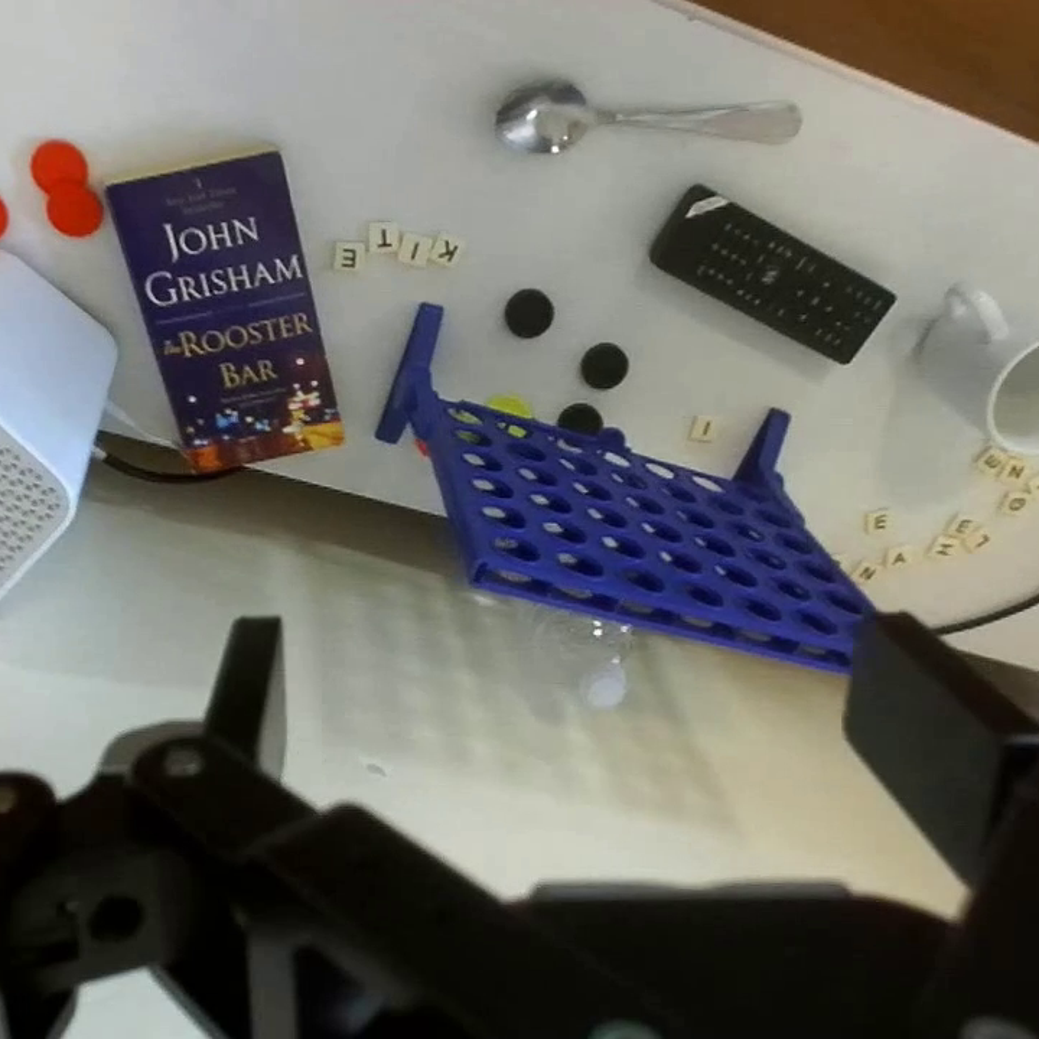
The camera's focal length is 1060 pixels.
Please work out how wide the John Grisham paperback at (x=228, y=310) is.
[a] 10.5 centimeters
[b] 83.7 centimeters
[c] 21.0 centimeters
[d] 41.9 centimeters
a

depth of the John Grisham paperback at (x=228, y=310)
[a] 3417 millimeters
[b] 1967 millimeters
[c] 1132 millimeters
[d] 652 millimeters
d

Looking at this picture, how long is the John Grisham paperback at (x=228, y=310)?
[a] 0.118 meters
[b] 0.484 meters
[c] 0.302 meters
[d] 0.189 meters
d

